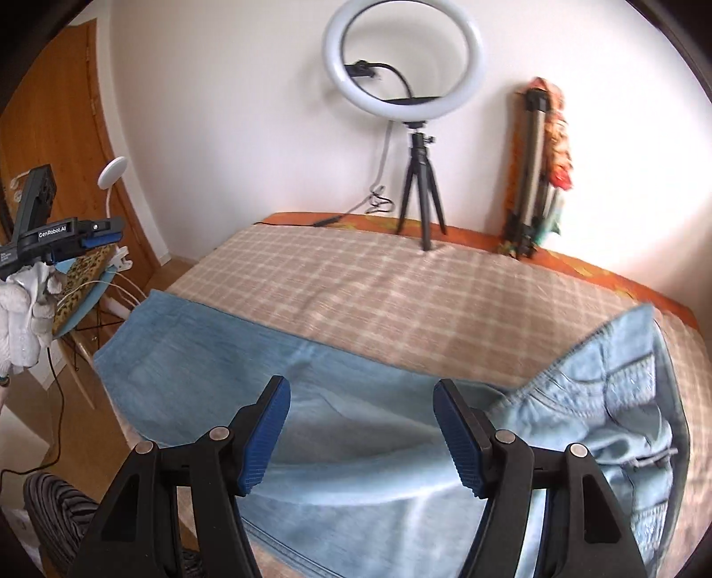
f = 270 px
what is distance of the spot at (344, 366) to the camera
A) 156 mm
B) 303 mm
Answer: B
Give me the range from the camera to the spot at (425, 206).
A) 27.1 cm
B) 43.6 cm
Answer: B
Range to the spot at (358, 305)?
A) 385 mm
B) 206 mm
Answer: A
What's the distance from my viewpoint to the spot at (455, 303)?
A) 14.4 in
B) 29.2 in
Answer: A
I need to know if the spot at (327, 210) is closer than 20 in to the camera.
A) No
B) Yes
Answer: A
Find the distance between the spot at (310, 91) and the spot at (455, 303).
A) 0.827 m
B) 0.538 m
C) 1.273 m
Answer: B
